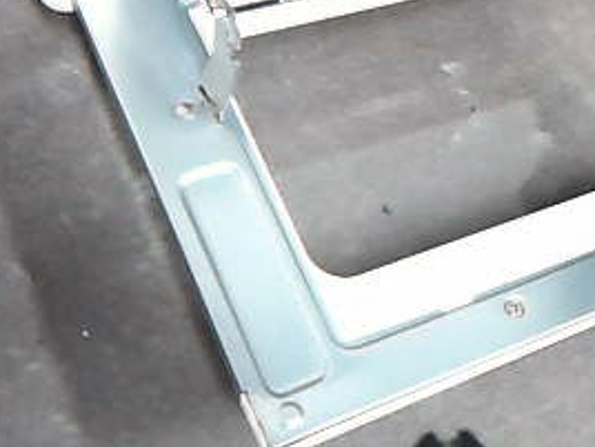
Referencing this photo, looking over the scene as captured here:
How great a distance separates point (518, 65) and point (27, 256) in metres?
0.195

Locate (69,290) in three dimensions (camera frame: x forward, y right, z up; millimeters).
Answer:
(325, -69, -20)

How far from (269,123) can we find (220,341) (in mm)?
107

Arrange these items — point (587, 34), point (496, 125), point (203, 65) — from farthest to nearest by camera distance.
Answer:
point (587, 34), point (496, 125), point (203, 65)

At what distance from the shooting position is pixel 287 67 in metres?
0.373

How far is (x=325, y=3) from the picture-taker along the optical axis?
14.33 inches

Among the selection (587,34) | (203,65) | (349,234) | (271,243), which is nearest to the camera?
(271,243)

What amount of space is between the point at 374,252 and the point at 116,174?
0.089 m

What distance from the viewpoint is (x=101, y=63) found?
0.316 meters

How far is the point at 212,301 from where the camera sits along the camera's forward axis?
28.5 cm

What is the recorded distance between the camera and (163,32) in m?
0.323

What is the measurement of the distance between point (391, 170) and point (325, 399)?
112 mm

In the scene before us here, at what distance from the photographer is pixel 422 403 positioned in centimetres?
32.6

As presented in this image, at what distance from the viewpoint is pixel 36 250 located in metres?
0.329

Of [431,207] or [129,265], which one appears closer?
[129,265]

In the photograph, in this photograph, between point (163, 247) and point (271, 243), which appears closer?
point (271, 243)

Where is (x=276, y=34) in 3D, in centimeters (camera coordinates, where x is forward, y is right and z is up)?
(37.9, -0.8, 7.0)

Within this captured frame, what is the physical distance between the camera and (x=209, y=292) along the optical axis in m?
0.286

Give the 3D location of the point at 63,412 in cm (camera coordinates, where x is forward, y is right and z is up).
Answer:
(30.8, -6.7, -5.5)

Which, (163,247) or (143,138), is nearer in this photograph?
(143,138)

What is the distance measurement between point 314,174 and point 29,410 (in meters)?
0.119

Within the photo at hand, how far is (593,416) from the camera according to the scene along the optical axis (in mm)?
333

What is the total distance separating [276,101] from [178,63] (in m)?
0.056
